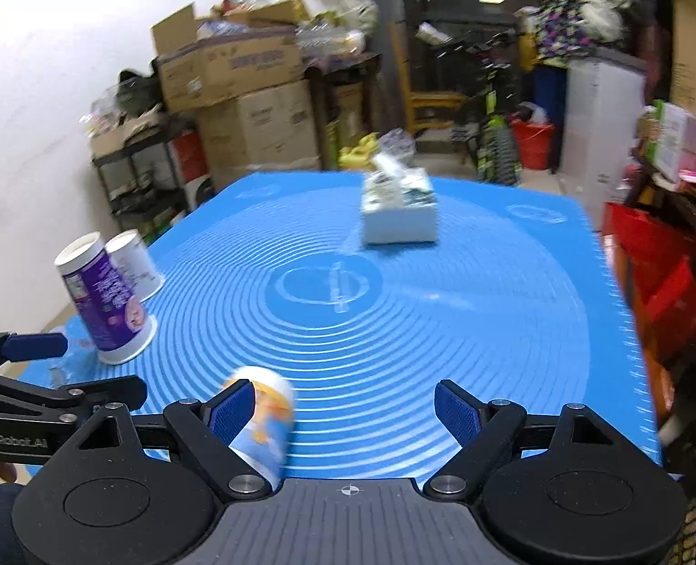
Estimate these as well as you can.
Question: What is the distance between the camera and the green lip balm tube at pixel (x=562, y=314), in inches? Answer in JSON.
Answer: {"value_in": null}

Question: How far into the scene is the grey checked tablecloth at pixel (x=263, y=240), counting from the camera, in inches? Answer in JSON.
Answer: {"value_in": null}

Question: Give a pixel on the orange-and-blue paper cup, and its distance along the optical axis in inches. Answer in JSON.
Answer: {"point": [264, 424], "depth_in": 7.6}

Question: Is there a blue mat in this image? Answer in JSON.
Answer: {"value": true}

